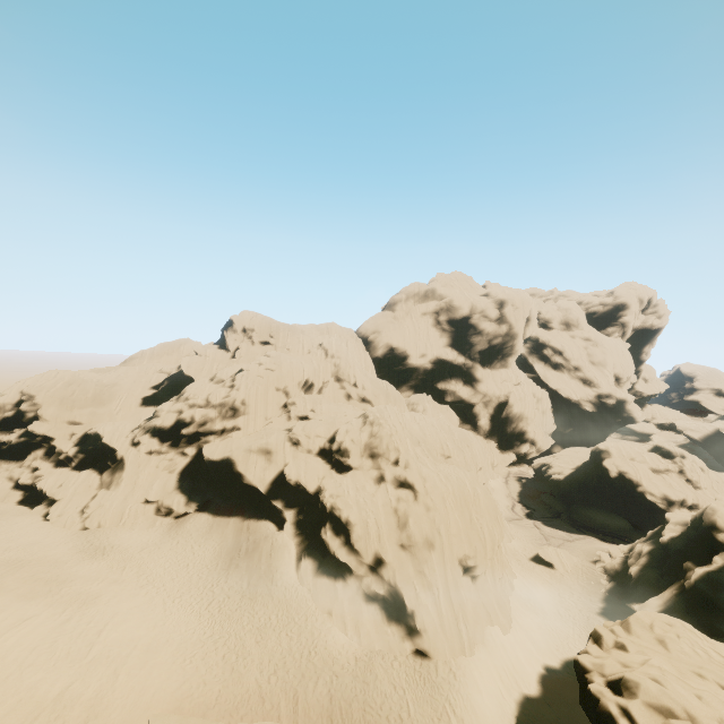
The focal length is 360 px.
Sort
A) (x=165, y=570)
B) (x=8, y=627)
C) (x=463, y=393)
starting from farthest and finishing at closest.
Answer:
(x=463, y=393), (x=165, y=570), (x=8, y=627)

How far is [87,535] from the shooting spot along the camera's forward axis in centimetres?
3578

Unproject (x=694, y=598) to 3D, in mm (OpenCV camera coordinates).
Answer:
(25022, 17861, 27281)

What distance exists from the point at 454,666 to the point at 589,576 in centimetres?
2427

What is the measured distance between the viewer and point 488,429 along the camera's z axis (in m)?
74.1

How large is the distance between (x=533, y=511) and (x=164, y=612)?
49.2 m

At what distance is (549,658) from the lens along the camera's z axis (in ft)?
87.9

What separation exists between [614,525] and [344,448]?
37977 millimetres

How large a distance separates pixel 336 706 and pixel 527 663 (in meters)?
14.1

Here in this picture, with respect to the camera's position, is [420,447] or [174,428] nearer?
[420,447]

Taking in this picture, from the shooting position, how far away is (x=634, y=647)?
12812 mm

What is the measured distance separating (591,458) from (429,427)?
960 inches

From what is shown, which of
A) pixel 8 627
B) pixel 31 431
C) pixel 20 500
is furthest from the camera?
pixel 31 431

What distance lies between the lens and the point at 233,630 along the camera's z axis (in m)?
24.8

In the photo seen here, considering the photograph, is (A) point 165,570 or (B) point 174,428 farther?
(B) point 174,428

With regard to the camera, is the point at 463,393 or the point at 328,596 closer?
the point at 328,596

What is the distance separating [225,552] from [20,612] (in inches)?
552

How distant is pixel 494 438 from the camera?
75.2 metres

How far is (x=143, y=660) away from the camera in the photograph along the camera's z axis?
21.0 metres

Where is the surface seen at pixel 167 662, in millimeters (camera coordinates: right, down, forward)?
(-11498, 17799, 21453)

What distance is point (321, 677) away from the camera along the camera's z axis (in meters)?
21.8

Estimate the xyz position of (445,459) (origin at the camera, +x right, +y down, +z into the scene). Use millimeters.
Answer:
(11197, 13178, 48750)

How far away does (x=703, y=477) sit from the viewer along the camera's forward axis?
47781 mm
